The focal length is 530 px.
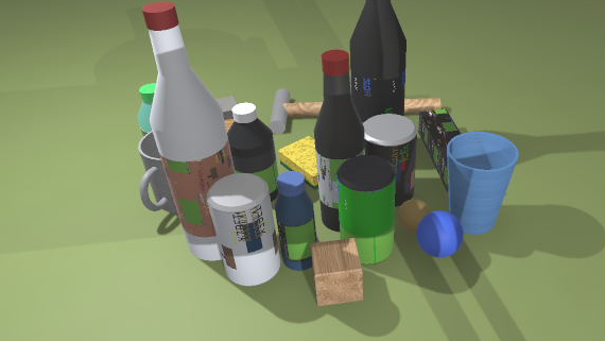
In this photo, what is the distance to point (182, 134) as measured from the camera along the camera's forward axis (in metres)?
0.561

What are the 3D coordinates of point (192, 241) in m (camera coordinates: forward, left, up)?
(0.659, 0.132, -0.087)

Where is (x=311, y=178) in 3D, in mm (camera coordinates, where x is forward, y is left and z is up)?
(757, -14, -12)

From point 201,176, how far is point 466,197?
1.015 feet

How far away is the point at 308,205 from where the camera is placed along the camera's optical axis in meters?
0.596

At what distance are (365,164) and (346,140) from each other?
3.5 cm

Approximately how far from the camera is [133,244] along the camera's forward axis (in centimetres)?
70.6

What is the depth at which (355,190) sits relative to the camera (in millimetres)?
569

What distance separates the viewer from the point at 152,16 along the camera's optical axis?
1.684ft

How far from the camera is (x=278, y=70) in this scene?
3.572ft

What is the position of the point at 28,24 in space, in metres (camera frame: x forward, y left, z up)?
(1.392, 0.666, 0.353)

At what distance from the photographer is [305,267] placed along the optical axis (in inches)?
25.12

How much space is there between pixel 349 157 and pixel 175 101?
201 mm

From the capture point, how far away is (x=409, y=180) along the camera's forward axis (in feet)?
2.281

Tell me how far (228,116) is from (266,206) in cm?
33.9

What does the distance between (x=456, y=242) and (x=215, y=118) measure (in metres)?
0.306

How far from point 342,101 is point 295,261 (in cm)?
19.7

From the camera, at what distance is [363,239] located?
1.995 ft
